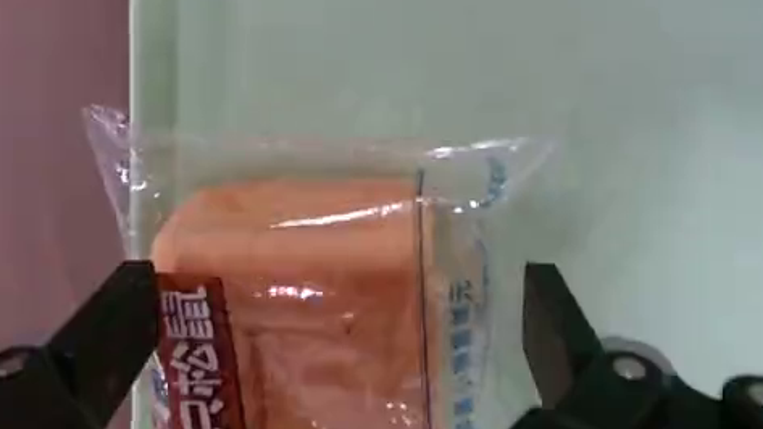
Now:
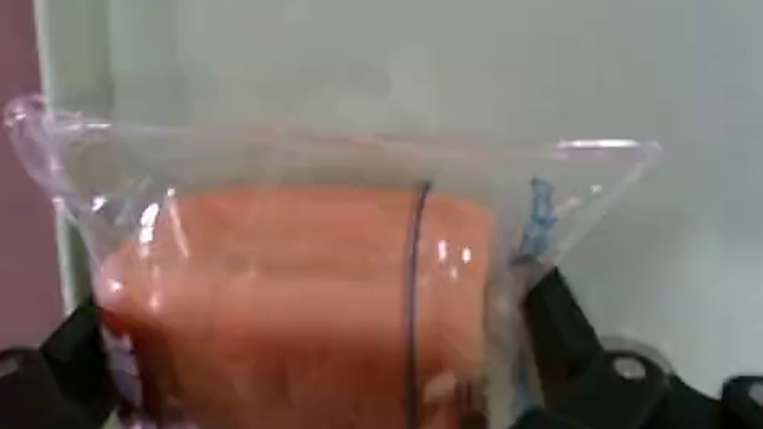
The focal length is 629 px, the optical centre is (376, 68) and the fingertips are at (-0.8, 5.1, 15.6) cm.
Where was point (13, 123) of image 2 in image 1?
[92, 123]
